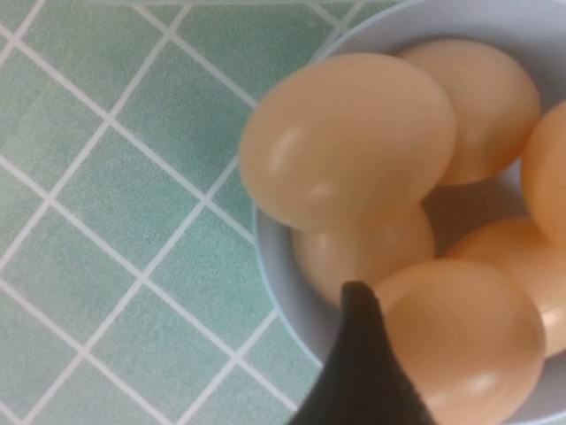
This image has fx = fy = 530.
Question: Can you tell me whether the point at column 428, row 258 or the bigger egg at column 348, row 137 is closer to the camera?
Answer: bigger egg at column 348, row 137

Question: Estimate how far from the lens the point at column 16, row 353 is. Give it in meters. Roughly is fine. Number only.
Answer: 0.22

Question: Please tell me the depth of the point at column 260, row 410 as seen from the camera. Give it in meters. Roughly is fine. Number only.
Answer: 0.21

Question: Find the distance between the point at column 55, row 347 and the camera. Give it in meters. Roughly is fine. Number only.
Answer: 0.22

